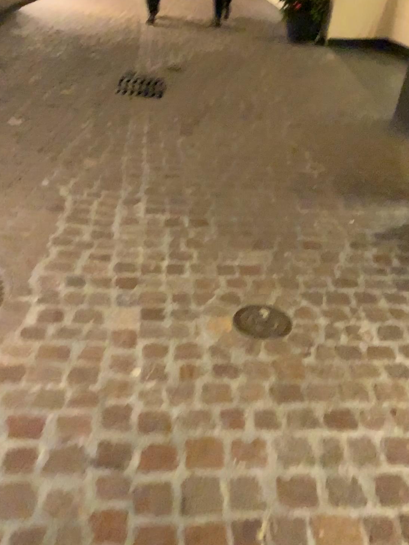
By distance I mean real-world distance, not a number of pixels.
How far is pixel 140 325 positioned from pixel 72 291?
31 centimetres

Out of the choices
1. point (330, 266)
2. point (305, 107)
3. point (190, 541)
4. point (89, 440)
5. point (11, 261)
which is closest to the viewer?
point (190, 541)

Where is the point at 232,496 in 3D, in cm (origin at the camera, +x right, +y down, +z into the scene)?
(7, 53, 143)

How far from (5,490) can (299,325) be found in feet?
3.53

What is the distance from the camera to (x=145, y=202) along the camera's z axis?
2804mm

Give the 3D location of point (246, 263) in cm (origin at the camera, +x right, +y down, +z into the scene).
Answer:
(17, -3, 238)

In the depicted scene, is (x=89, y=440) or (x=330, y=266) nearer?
(x=89, y=440)

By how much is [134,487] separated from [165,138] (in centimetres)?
256

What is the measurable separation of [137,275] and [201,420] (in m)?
0.78

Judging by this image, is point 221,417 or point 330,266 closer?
point 221,417

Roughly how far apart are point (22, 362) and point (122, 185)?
137 centimetres

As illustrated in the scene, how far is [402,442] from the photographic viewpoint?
160cm

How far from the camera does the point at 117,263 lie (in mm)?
2318

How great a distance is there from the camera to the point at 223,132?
3.79 meters

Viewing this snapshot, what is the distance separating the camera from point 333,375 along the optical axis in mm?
1827

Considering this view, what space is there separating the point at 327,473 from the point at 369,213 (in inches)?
65.4

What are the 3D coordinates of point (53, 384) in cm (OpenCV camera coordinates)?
(-43, 32, 171)

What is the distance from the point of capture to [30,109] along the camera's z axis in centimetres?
383

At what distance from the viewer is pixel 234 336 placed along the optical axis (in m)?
1.97

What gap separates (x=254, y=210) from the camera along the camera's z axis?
9.20ft

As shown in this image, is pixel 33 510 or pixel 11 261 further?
pixel 11 261

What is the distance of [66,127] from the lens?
11.9ft

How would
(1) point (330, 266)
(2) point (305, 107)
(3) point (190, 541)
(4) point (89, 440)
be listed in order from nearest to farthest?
(3) point (190, 541), (4) point (89, 440), (1) point (330, 266), (2) point (305, 107)
